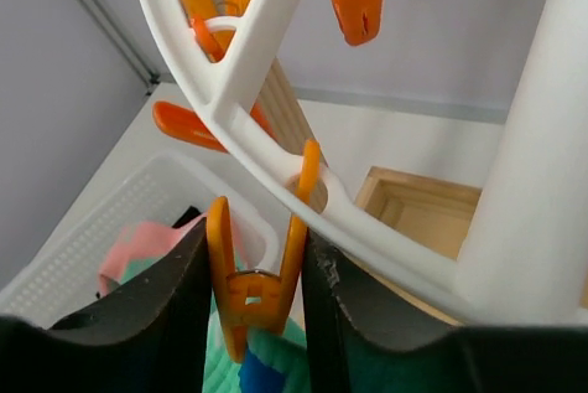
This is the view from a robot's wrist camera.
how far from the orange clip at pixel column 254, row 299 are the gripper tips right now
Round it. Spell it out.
three centimetres
